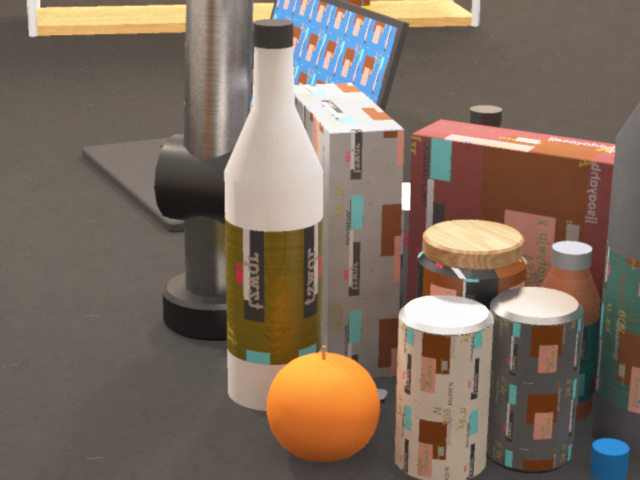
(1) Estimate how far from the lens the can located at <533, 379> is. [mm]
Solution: 951mm
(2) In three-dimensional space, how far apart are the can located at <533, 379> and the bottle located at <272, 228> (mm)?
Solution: 225mm
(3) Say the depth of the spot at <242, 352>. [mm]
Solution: 1064mm
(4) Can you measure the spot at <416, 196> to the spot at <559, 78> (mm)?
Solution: 1146mm
